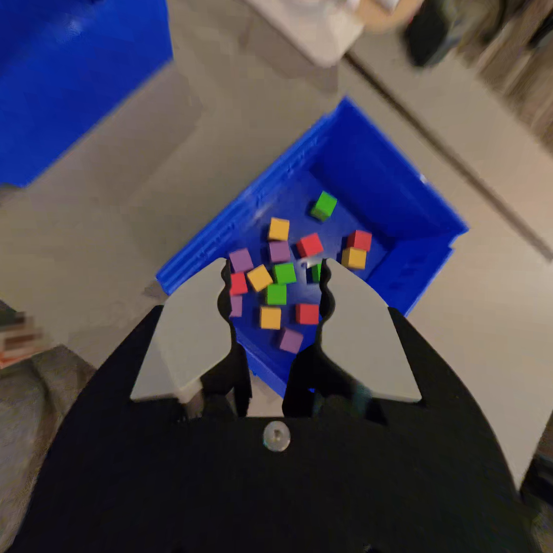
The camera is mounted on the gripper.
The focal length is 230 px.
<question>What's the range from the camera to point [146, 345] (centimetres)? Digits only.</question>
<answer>7.5</answer>
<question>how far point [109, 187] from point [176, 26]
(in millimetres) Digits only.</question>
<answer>255</answer>
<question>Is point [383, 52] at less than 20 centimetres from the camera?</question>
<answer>nope</answer>
